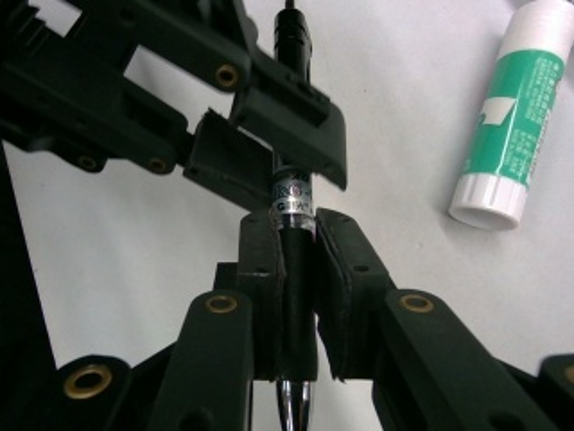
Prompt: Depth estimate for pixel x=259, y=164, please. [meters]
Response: About 0.125 meters

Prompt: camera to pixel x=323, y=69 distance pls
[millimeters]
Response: About 195 millimeters

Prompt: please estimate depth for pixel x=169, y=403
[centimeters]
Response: About 4.6 centimeters

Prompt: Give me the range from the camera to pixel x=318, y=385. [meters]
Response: About 0.163 meters

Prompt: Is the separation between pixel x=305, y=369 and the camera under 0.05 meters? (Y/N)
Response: N

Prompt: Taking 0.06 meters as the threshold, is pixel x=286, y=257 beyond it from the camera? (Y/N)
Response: Y

